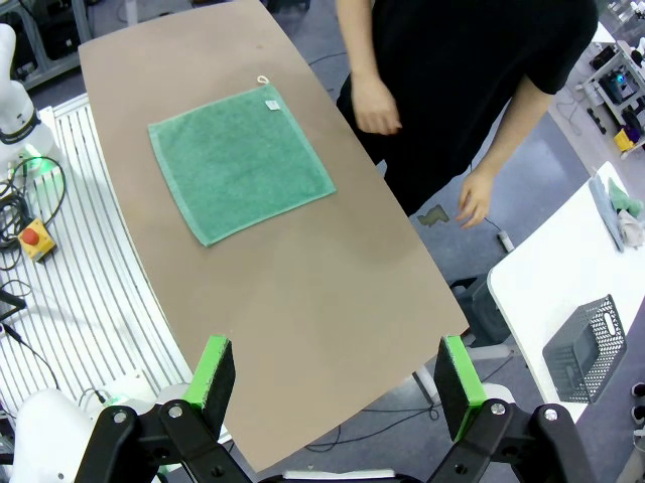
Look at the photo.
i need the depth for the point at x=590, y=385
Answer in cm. The point at x=590, y=385 sits about 91.5 cm away.
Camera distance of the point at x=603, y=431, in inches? I'd estimate 76.5 in.
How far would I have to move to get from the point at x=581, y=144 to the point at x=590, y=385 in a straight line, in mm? ~3076 mm
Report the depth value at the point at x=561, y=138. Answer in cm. Roughly 282.5 cm from the viewpoint.
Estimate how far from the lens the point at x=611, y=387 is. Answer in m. I'd say 2.079 m.
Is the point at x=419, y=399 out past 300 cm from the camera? No.
